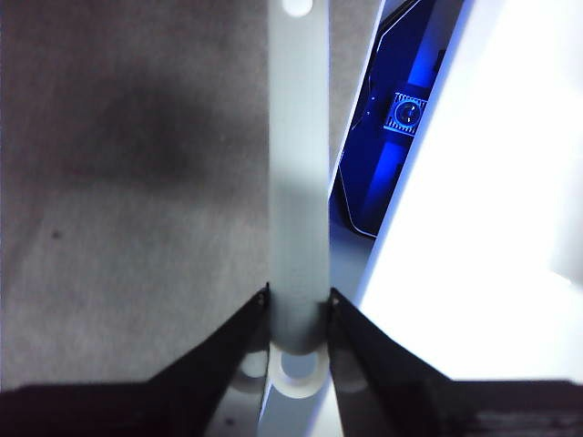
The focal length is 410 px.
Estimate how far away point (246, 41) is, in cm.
22.9
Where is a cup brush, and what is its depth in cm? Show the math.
Location: (300, 182)
Edge pixels: (269, 198), (327, 198)
Apparent size = 327 − 269 = 58 px
Physical size ≈ 1.7 cm
Distance = focal length × physical size / apparent size = 410 × 1.7 / 58 = 12.0 cm
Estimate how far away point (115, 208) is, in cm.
25.1
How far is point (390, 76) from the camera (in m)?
0.881
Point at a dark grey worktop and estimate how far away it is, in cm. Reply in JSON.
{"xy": [119, 182], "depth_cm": 24.8}
